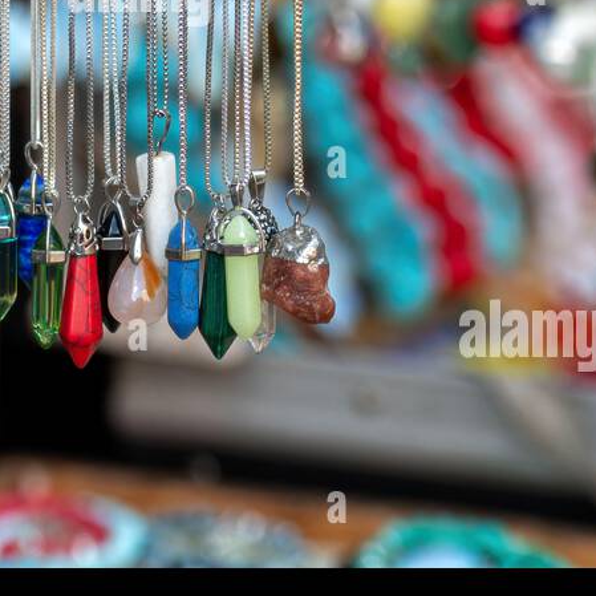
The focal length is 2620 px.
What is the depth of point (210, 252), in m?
0.58
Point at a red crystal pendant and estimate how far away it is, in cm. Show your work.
Location: (81, 309)
Edges: (81, 368), (82, 252)
Span in the image = sqrt((82 - 81)^2 + (368 - 252)^2) = 116 px
Actual span: about 2.6 cm
Depth = focal length * actual span / span in the image = 2620 * 2.6 / 116 = 58.7 cm
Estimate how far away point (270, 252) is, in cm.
58.7
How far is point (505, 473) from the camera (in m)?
0.91
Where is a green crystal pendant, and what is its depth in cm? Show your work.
Location: (215, 301)
Edges: (214, 236), (218, 359)
Span in the image = sqrt((218 - 214)^2 + (359 - 236)^2) = 123 px
Actual span: about 2.7 cm
Depth = focal length * actual span / span in the image = 2620 * 2.7 / 123 = 57.5 cm
